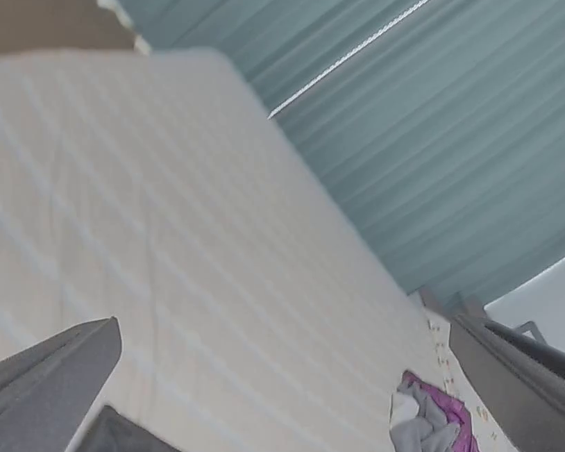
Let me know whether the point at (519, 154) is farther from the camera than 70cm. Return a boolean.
true

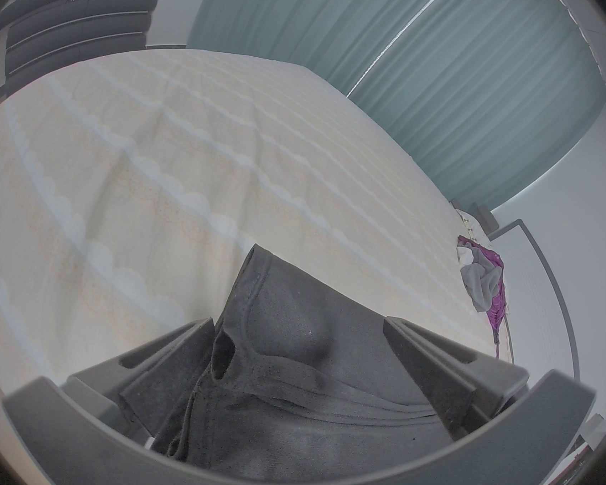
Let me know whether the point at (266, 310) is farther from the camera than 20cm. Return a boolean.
false

